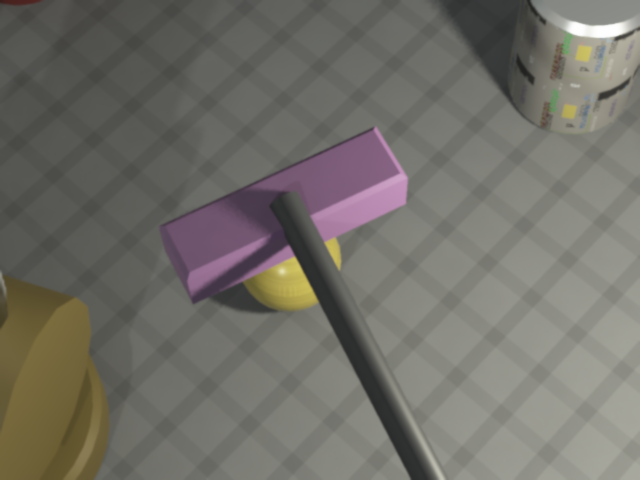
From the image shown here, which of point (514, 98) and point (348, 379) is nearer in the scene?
point (348, 379)

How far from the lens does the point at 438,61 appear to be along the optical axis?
90.3cm

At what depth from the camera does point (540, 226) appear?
0.851m

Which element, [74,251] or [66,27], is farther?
[66,27]

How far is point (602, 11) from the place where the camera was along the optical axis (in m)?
0.784

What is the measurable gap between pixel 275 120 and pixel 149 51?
94mm

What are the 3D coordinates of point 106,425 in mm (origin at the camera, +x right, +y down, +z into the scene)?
(-115, 100, 790)

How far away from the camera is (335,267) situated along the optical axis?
1.738ft

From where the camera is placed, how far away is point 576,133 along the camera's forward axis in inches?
34.32

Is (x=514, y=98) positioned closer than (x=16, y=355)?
No

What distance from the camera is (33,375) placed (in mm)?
677

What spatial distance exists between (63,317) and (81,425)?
9.4 centimetres

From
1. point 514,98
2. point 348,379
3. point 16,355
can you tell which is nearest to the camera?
point 16,355

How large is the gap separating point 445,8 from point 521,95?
0.293 feet

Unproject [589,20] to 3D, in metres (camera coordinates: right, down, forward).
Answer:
(0.143, -0.117, 0.782)

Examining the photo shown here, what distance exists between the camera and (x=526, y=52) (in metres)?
0.830

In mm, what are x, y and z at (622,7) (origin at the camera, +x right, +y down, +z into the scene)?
(161, -124, 785)

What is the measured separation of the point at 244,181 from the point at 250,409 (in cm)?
14.2

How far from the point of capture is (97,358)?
821 mm

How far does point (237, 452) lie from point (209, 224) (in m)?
0.286

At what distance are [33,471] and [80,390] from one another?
68 millimetres

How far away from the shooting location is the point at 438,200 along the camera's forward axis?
86.0 cm

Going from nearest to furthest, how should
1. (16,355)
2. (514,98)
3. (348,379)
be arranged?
(16,355)
(348,379)
(514,98)
